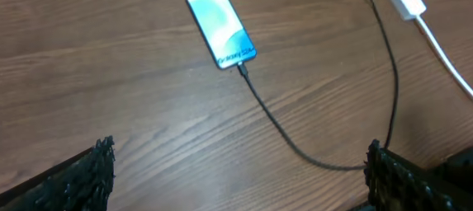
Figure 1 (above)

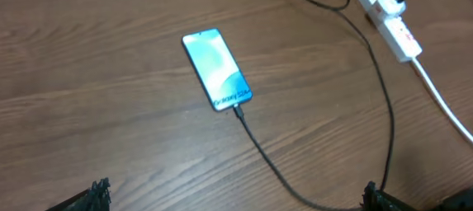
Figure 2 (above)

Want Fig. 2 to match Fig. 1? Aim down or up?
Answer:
down
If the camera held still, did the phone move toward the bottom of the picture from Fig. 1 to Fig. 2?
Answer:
yes
